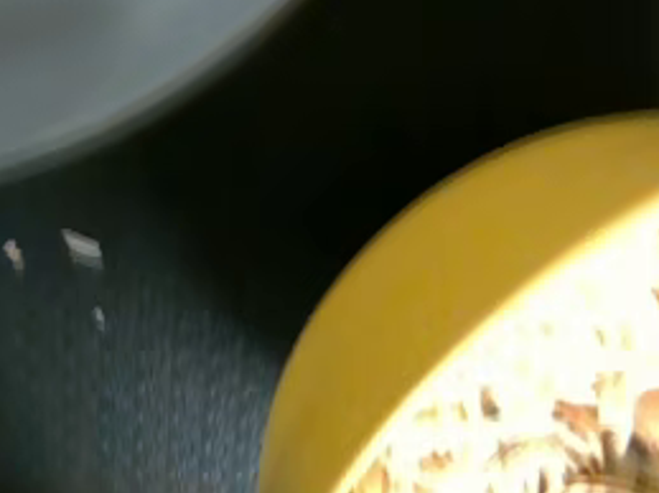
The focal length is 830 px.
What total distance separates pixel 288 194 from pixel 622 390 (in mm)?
62

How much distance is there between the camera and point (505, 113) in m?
0.14

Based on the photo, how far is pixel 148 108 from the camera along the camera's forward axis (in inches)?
5.27

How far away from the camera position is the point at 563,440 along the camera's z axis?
5.20 inches

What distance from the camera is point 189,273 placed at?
0.476 ft

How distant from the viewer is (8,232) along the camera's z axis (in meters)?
0.14

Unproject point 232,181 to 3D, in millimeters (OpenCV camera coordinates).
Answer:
(-17, -11, 140)

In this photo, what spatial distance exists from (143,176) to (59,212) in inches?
0.62

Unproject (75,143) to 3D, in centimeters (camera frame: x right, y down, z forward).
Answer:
(-4.2, -1.7, 13.4)

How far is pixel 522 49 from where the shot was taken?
0.14 m

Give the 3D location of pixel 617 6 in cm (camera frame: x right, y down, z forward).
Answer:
(4.6, -3.9, 14.0)

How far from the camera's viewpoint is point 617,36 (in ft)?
0.47

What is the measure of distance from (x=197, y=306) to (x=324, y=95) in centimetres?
4.3

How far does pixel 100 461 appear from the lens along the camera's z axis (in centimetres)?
15.6

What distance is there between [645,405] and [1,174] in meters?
0.11

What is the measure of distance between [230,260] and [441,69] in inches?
1.89

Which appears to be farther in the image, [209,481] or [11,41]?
[209,481]

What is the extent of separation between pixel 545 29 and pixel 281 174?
0.05 metres

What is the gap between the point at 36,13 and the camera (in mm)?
125

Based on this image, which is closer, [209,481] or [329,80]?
[329,80]
